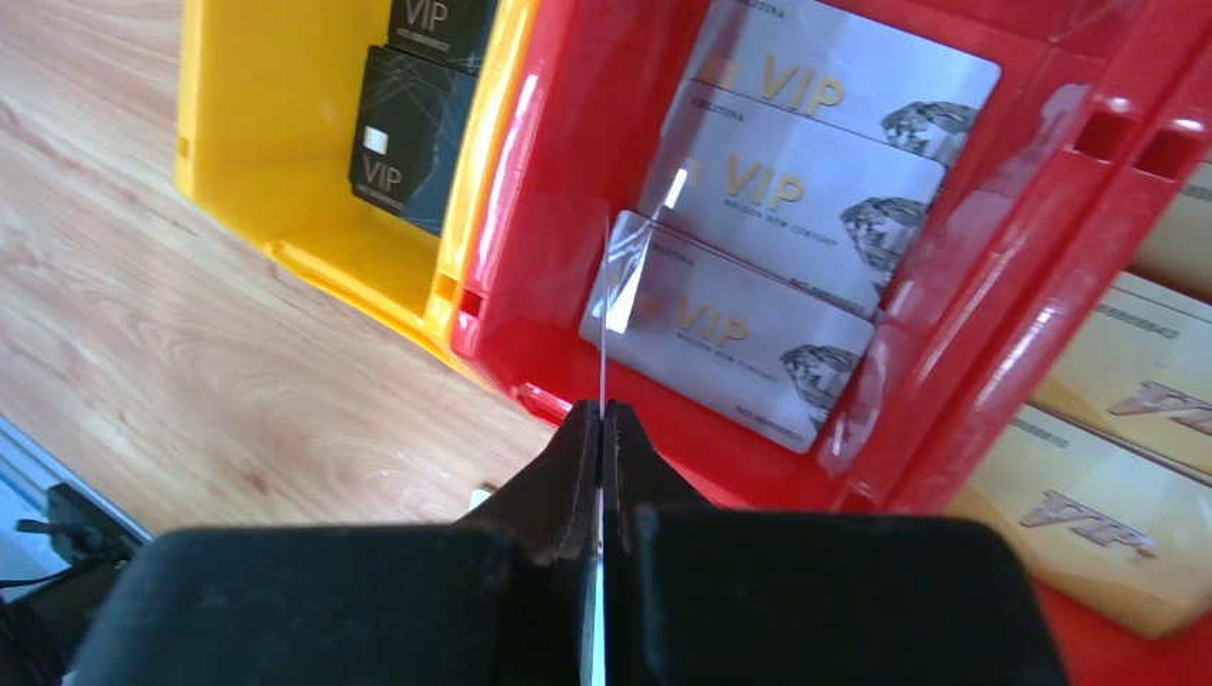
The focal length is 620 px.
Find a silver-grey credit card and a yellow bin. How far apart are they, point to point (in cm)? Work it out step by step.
Silver-grey credit card: at (713, 327), depth ≈ 21.7 cm
Yellow bin: at (270, 50), depth ≈ 20.8 cm
Gap in the image plane ≈ 18.0 cm
Depth gap = 21.7 − 20.8 = 0.9 cm
Straight-line distance = √(gap in the image plane² + depth gap²) = √(18.0² + 0.9²) = 18.0 cm
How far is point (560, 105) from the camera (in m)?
0.15
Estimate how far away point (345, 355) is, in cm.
31.1
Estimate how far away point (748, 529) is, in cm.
3.4
